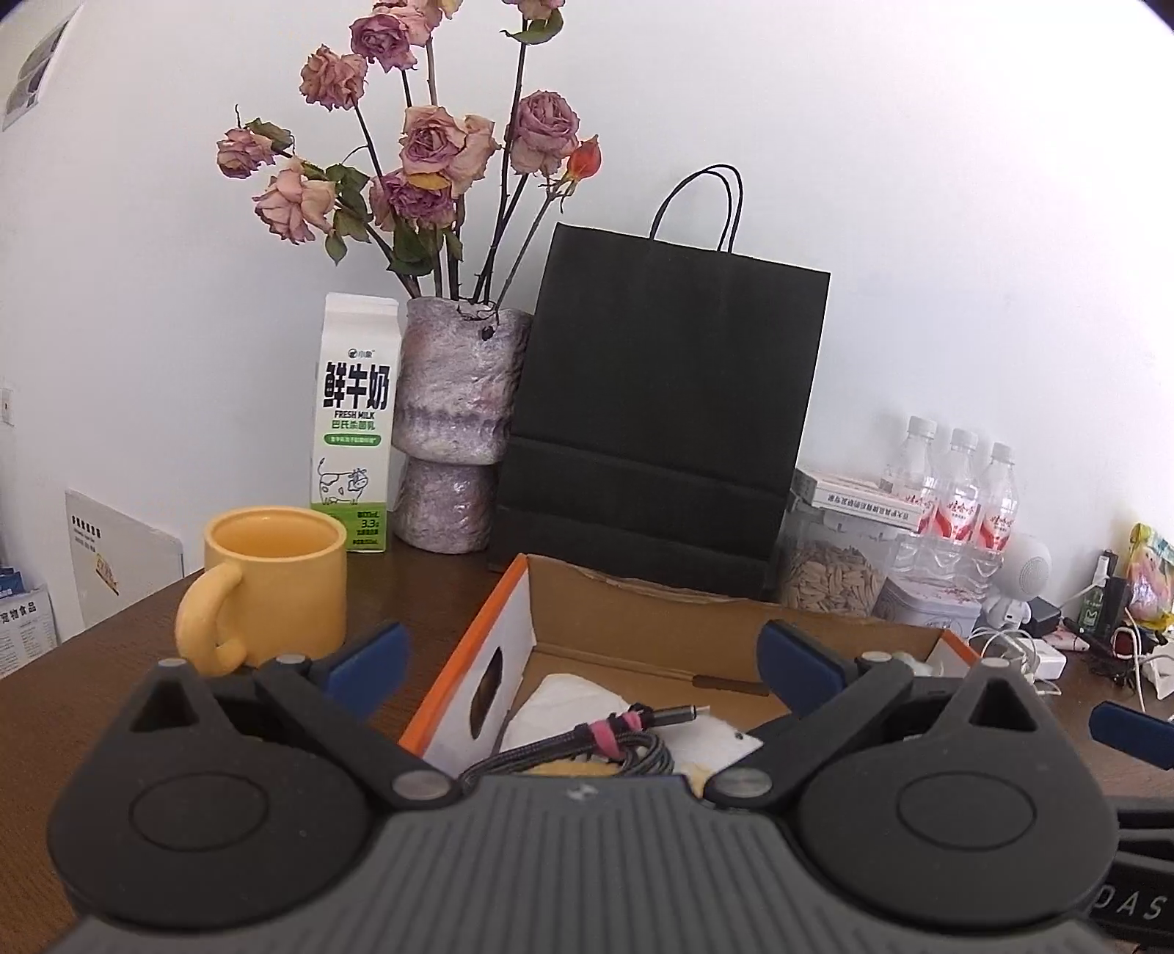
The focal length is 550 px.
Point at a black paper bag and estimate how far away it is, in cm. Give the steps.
Pixel: (666, 385)
Opposite edges: (528, 348), (807, 402)
Size in the image = sqrt((807 - 528)^2 + (402 - 348)^2) = 284 px
Real size: about 24.9 cm
Depth = focal length * real size / size in the image = 550 * 24.9 / 284 = 48.2 cm
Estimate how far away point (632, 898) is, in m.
0.042
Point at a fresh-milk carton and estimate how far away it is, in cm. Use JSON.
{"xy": [360, 329], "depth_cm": 43.6}
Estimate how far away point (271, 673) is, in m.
0.084
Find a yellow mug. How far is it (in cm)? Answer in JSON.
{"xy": [271, 591], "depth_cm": 26.9}
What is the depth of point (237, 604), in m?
0.262
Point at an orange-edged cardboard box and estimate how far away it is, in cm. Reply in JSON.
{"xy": [654, 643], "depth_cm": 36.8}
